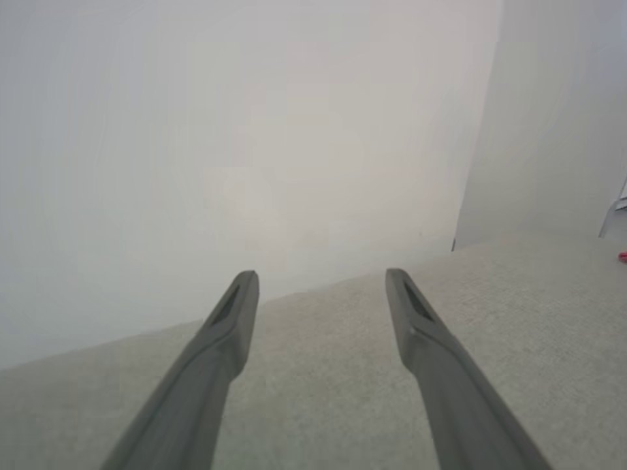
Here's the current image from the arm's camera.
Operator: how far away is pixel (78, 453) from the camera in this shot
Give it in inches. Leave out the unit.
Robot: 6
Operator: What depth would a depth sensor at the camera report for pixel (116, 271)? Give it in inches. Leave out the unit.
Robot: 14
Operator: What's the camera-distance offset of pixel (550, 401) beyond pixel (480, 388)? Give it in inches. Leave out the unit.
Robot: 5
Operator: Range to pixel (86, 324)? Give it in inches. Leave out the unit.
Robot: 14
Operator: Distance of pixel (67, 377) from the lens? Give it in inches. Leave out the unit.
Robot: 9
